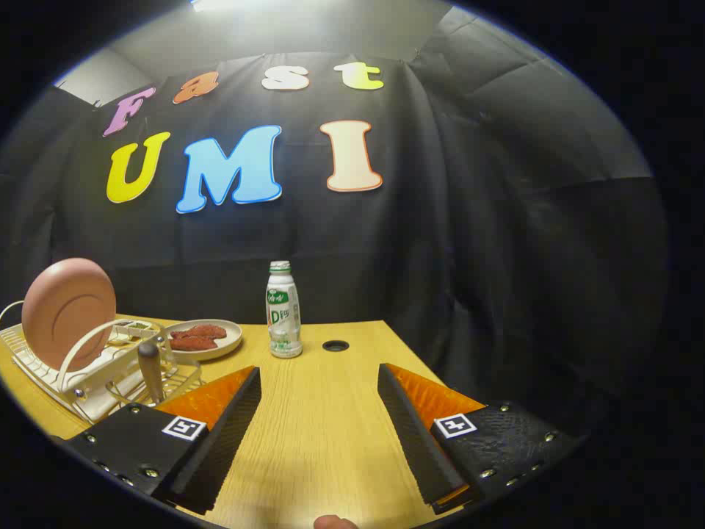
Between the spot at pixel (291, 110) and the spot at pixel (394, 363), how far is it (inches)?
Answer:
I'd say 33.8 inches.
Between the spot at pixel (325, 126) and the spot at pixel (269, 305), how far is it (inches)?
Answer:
I'd say 25.2 inches.
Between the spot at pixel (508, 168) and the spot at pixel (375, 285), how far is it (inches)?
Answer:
I'd say 22.0 inches.
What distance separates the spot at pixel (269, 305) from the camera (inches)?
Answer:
Estimated at 15.2 inches.
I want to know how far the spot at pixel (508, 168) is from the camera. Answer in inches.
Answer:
Estimated at 20.5 inches.
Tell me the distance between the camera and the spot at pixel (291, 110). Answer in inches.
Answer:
Its depth is about 24.6 inches.
